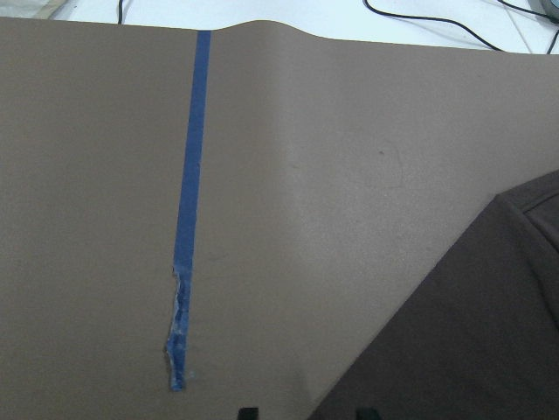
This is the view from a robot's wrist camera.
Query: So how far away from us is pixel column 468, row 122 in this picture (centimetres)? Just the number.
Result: 29.2
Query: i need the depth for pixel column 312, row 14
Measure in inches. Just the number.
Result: 20.8
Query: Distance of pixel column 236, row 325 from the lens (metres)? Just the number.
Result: 0.198
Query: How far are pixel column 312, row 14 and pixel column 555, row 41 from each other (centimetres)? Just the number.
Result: 33.8
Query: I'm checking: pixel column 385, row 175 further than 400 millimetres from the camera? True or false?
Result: false
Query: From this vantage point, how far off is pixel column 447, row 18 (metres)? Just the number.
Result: 0.557
